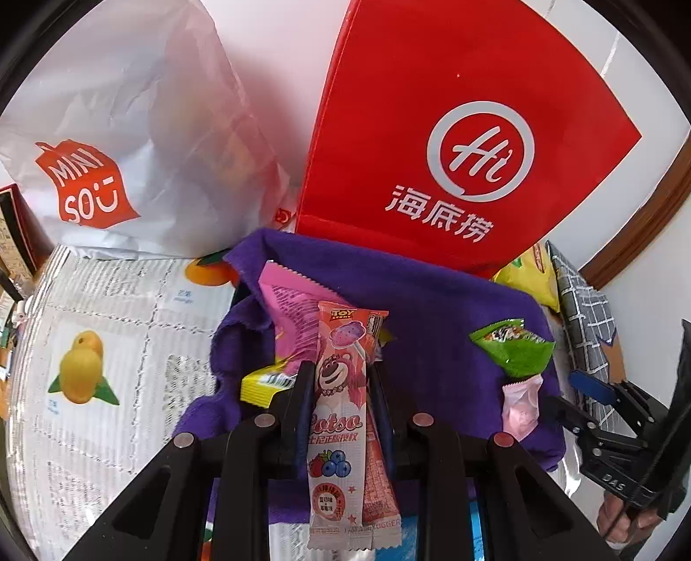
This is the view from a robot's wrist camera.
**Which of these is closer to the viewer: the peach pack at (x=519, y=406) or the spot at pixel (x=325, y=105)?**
the spot at pixel (x=325, y=105)

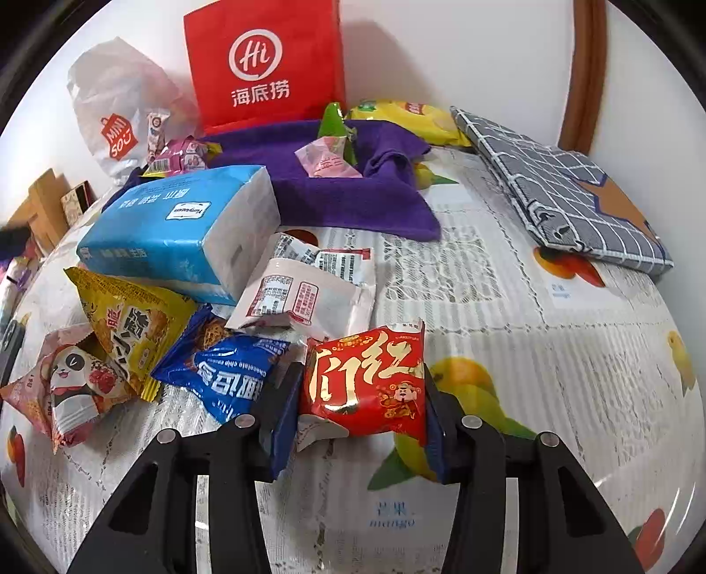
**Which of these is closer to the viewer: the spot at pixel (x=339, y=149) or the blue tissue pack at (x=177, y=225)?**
the blue tissue pack at (x=177, y=225)

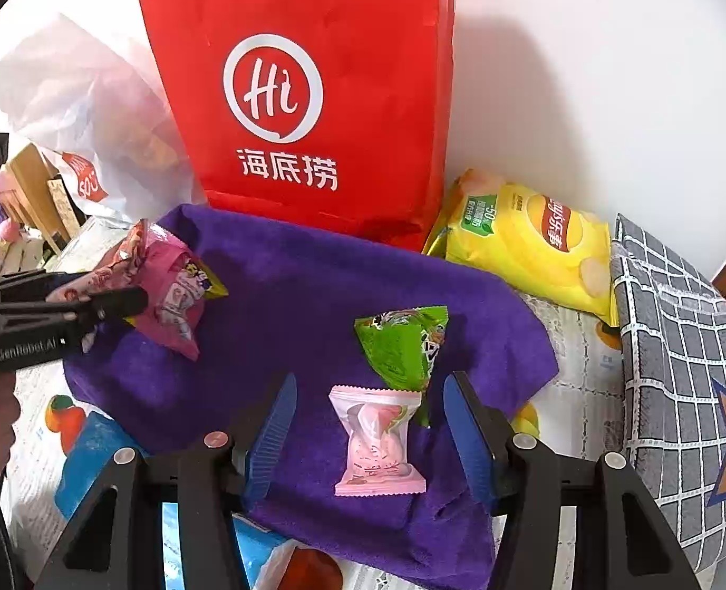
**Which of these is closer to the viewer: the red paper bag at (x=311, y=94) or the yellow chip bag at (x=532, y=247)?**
the red paper bag

